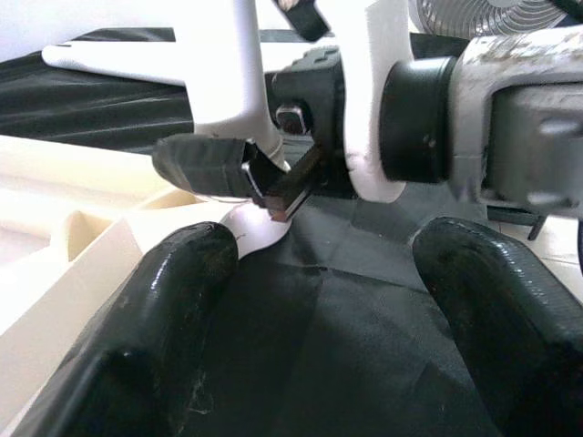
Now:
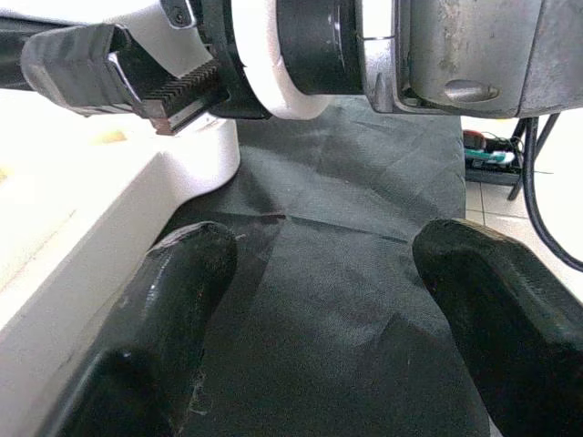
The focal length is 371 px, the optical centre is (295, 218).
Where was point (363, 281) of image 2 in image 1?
[398, 331]
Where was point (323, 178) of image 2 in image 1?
[359, 233]
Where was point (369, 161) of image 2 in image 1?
[400, 217]
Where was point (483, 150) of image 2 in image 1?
hidden
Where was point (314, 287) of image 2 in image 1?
[355, 335]
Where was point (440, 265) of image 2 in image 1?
on the gripper
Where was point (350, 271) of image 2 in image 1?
[386, 322]
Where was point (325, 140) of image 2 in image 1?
hidden
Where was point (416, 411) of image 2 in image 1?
out of view
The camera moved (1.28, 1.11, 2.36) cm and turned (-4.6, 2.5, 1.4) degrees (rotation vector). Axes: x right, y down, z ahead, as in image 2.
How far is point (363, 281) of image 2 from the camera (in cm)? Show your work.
Same point in image 1: (398, 331)
Lens distortion: small
With the camera's turn undone = (398, 331) rotated by (4.6, -2.5, -1.4) degrees = (381, 296)
Shift in x = 381 − 363 = 18 px
Pixels from centre = 381 − 295 = 86 px
Depth = (focal length × move right − pixels from centre × move ahead) ÷ shift = (371 × 1.28 − 86 × 2.36) ÷ 18 = (474.88 − 202.96) ÷ 18 = 271.92 ÷ 18 = 15.1 cm
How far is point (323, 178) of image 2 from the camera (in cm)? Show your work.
Same point in image 1: (359, 233)
Lens distortion: small
With the camera's turn undone = (359, 233) rotated by (4.6, -2.5, -1.4) degrees = (342, 202)
Shift in y = 202 − 178 = 24 px
Pixels from centre = 202 − 218 = -16 px
Depth = (focal length × move down − pixels from centre × move ahead) ÷ shift = (371 × 1.11 − (-16) × 2.36) ÷ 24 = (411.81 − (-37.76)) ÷ 24 = 449.57 ÷ 24 = 18.7 cm
